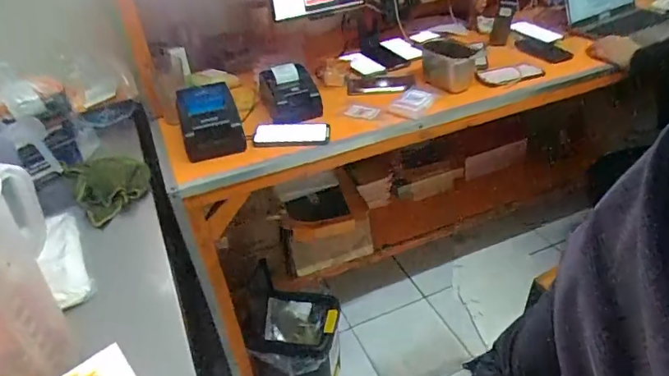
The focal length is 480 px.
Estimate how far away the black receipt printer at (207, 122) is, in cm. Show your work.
Opposite edges: (202, 85), (218, 157)
Real span ≈ 17.3 cm
Apparent span = √((218 − 202)² + (157 − 85)²) = 74 px
Distance from the camera = focal length × real span / apparent span = 480 × 17.3 / 74 = 112.2 cm
